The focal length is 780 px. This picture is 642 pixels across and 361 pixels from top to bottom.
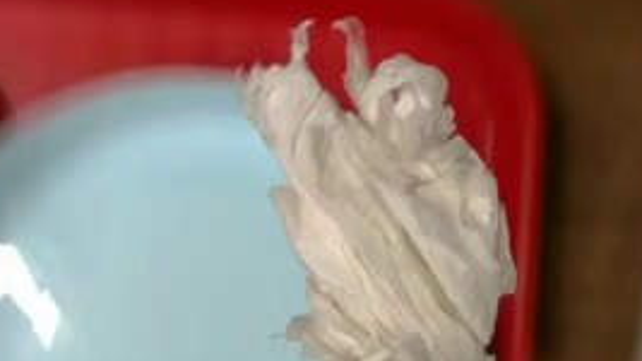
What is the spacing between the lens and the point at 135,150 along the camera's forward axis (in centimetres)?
26.0

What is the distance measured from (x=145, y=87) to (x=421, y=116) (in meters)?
0.178

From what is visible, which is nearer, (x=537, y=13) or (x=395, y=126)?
(x=395, y=126)

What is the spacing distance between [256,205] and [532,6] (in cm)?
11.7

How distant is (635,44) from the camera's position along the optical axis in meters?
0.262

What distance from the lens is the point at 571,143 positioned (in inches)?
10.22

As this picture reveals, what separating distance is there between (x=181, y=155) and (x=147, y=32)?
4.5 cm

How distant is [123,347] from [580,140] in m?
0.165

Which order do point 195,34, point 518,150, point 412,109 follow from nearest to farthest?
point 412,109, point 518,150, point 195,34

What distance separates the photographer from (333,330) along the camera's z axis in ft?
0.316

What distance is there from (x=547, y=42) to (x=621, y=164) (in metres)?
0.049

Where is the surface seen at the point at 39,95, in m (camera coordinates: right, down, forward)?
(-0.093, -0.029, 0.269)

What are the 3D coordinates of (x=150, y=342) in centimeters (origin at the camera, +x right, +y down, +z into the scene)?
(-5.4, 5.2, 25.6)

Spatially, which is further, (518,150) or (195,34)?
(195,34)

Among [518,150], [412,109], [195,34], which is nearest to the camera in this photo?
[412,109]

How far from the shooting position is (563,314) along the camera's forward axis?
0.254m

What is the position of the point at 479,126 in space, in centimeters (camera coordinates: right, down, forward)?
(5.4, -1.8, 25.9)

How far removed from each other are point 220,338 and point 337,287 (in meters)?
0.168

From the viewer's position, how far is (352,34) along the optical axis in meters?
0.261

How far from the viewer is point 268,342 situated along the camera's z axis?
0.254 meters

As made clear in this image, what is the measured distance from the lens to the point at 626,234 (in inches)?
10.04

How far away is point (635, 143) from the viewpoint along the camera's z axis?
258mm

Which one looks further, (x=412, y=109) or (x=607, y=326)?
(x=607, y=326)
